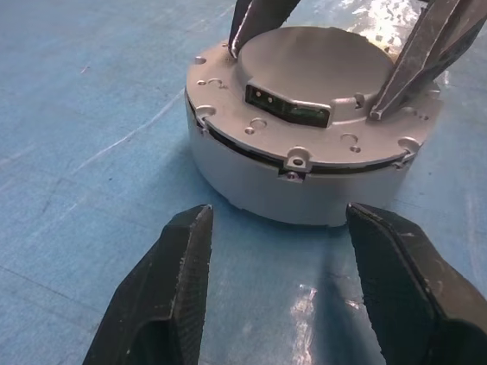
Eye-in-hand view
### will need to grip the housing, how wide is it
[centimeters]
8.8 cm

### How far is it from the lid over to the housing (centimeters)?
4.9 cm

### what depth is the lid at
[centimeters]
11.7 cm

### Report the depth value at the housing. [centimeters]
10.1 cm

